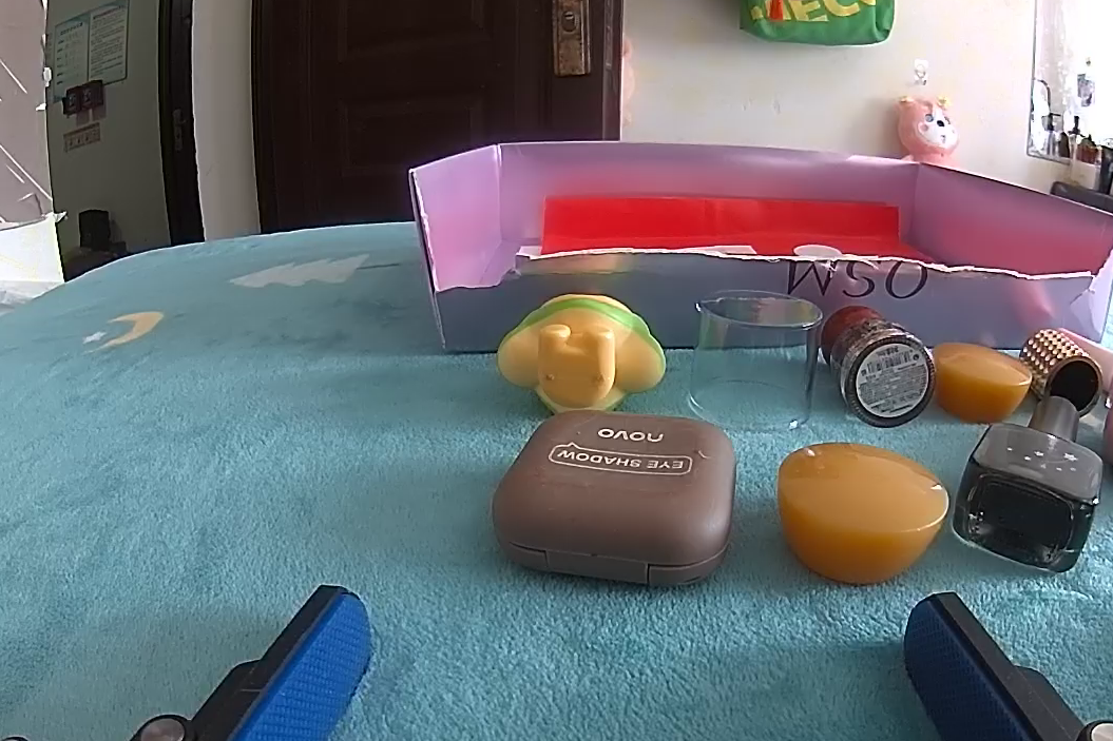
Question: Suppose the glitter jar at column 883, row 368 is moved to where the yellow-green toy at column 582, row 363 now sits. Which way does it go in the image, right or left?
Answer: Left

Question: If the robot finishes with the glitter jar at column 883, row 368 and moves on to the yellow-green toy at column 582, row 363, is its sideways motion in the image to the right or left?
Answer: Left

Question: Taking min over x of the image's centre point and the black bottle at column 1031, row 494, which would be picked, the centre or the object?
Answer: The centre

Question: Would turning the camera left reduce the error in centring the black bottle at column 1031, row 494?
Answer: No

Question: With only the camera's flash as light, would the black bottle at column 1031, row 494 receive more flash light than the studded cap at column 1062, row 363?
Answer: Yes

